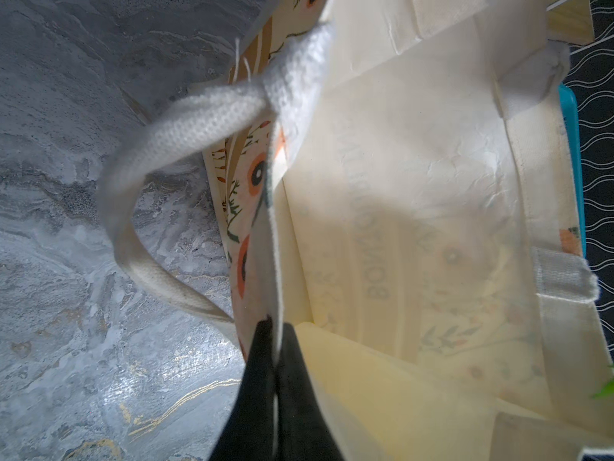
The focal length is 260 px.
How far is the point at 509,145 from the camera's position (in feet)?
0.728

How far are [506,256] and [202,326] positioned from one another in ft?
1.058

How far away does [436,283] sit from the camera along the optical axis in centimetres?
28.5

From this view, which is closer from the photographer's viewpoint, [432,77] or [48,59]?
[432,77]

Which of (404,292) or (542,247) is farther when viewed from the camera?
(404,292)

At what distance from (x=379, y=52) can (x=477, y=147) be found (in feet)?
0.375

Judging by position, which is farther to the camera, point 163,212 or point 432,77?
point 163,212

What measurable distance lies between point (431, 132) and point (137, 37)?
0.342 m

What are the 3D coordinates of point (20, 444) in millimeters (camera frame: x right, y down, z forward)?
(-261, 183, 217)

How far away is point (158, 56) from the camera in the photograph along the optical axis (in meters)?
0.291

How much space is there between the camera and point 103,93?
261 millimetres

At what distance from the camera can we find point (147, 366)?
0.272 m

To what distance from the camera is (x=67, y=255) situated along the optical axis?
0.239m

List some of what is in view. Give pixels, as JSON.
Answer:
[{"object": "white strap", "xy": [166, 136]}]

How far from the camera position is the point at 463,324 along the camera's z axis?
273mm

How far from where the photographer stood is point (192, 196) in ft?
0.999

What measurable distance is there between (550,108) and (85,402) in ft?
1.528

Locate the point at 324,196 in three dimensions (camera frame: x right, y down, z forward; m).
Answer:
(0.018, -0.038, 0.301)
